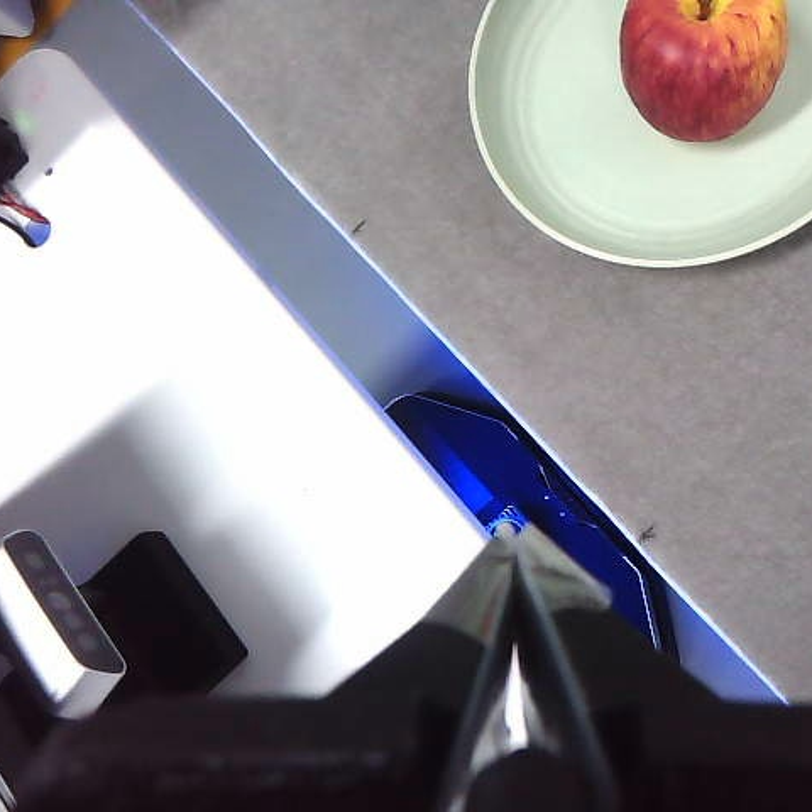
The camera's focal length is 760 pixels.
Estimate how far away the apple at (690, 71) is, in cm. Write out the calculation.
Actual span ~ 6.5 cm
Edges: (623, 71), (780, 71)
Apparent span = 780 - 623 = 157 px
Depth = focal length * actual span / apparent span = 760 * 6.5 / 157 = 31.5 cm
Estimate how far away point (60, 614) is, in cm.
33.8
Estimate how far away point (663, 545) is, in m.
0.35
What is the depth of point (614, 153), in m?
0.39
